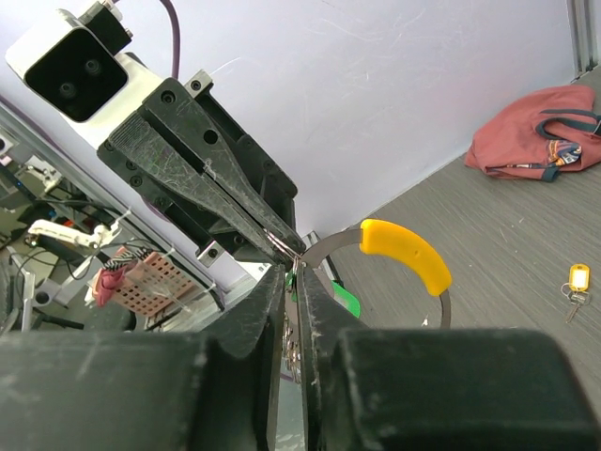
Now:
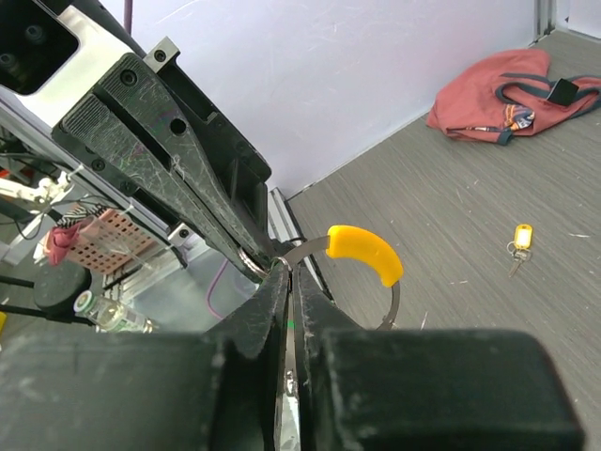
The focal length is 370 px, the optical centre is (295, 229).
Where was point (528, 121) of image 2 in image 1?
[574, 156]
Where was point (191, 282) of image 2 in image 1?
hidden
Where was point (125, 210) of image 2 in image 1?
[167, 253]
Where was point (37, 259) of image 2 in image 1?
[87, 302]
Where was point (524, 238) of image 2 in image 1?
[580, 279]
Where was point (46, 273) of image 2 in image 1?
[95, 316]
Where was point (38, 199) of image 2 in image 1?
[93, 245]
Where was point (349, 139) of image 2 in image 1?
[386, 182]
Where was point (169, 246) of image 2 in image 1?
[208, 289]
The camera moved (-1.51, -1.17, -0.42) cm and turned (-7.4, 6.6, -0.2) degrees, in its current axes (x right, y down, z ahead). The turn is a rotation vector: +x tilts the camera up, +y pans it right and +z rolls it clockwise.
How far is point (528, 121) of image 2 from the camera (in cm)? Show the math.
Same point in image 1: (574, 156)
Lens distortion: small
Corrected for the turn = (574, 156) rotated by (7.4, -6.6, 0.2) degrees = (520, 113)
Disparity in x = 520 - 528 = -8 px, too small to triangulate
Estimated depth ≈ 64.5 cm
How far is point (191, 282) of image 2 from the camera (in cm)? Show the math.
Same point in image 1: hidden, so can't triangulate
Estimated depth ≈ 88.1 cm
